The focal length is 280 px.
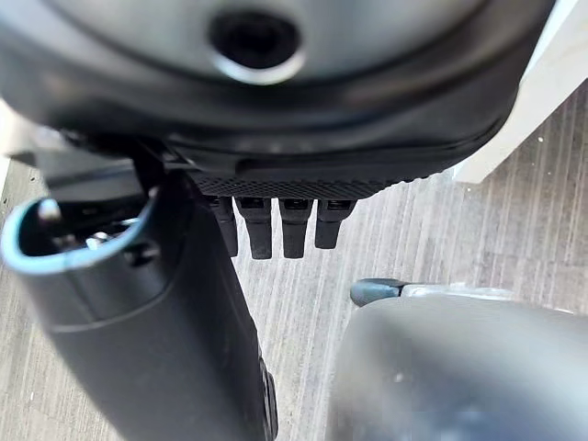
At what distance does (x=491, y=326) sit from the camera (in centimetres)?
14.6

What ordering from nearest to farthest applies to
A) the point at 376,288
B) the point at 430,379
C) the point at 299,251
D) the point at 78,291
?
1. the point at 78,291
2. the point at 430,379
3. the point at 299,251
4. the point at 376,288

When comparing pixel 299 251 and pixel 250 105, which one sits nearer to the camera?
pixel 250 105

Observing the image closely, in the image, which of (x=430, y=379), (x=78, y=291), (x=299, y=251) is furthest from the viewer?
(x=299, y=251)

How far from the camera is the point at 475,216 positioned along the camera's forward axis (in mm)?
607

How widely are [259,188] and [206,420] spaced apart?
56 mm

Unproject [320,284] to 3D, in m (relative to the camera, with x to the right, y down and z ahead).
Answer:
(0.066, 0.132, 0.675)

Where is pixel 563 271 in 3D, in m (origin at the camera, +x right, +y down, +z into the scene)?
(0.552, 0.084, 0.560)

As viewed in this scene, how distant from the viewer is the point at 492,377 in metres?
0.135

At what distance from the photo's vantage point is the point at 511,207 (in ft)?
1.933

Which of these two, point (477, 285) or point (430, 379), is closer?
point (430, 379)

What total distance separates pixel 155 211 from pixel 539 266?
753 millimetres

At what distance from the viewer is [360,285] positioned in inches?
22.61

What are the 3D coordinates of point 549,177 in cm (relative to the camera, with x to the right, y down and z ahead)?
(53.2, -10.9, 57.0)

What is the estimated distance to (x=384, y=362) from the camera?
0.388 feet

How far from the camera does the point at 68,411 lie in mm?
696

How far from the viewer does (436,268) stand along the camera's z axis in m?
0.624

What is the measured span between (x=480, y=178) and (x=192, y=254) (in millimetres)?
688

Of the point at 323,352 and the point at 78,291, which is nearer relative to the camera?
the point at 78,291

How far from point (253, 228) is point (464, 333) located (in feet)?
0.367

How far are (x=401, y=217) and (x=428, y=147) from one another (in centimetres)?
62.5

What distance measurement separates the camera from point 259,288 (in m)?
0.742

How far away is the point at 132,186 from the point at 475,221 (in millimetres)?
703
